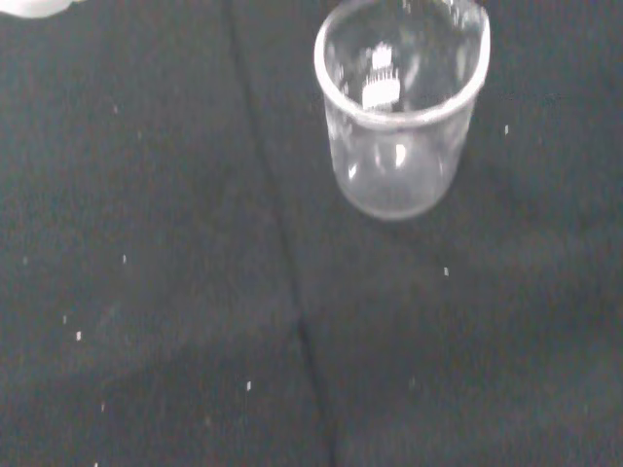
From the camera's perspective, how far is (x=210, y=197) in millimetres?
259

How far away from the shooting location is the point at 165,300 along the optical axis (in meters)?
0.243

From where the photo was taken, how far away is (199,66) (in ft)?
0.945

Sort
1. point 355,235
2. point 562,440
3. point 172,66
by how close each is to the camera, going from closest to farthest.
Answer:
point 562,440 → point 355,235 → point 172,66

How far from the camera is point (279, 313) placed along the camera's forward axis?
0.237 m

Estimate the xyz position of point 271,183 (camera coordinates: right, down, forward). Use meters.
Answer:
(-0.019, -0.022, 0.260)

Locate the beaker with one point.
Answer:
(399, 108)

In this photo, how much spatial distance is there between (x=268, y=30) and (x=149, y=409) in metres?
0.184

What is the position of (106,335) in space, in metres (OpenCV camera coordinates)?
(-0.083, 0.040, 0.239)

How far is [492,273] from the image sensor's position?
0.236 m

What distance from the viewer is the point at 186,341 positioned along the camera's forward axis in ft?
0.772

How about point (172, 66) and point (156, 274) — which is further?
point (172, 66)

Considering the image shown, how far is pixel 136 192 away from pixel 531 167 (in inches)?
6.73

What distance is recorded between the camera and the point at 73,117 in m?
0.283

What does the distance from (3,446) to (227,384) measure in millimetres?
87

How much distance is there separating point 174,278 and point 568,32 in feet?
0.690

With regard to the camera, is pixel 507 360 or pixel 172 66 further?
pixel 172 66

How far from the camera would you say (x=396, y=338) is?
22.9 centimetres
